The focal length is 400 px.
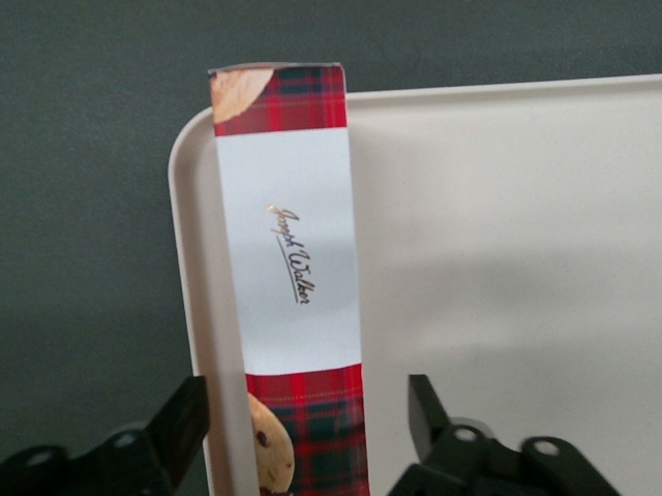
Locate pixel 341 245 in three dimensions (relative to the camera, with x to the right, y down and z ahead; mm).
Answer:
(3, -3, 138)

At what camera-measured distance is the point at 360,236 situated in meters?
0.207

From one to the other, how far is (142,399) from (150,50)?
0.570 ft

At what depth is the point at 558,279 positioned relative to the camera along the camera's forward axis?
21.8cm

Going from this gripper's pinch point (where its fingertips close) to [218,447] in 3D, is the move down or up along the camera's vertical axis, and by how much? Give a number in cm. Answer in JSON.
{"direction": "down", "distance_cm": 5.3}

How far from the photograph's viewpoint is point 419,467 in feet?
0.286

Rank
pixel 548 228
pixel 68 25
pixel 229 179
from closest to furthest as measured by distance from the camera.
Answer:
pixel 229 179 < pixel 68 25 < pixel 548 228

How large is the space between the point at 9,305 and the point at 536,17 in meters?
0.301

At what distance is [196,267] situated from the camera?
202 millimetres

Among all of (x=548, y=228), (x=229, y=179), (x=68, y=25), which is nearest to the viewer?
(x=229, y=179)

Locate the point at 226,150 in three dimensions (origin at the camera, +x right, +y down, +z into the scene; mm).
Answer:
(-35, -34, 131)

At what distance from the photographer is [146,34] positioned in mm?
185

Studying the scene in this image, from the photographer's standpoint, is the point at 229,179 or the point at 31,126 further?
the point at 31,126

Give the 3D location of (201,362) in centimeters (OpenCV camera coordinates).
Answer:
(-6.9, 5.6, 20.6)

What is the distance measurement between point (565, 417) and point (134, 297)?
0.245 meters

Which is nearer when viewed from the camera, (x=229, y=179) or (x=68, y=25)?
(x=229, y=179)

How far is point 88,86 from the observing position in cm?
18.5

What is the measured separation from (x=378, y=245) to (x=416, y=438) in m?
0.100

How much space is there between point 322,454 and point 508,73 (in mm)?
199

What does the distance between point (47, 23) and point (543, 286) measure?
276 mm

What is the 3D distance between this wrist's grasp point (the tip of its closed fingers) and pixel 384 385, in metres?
0.070

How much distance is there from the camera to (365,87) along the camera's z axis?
19.9cm

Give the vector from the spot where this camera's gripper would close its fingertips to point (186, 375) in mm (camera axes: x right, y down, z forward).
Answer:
(-66, 12, 48)

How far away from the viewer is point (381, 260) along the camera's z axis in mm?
209

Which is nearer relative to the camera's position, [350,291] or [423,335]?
[350,291]

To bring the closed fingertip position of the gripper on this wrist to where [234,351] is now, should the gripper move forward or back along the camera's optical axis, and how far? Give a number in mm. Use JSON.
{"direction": "forward", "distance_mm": 47}

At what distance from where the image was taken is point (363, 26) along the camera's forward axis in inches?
7.58
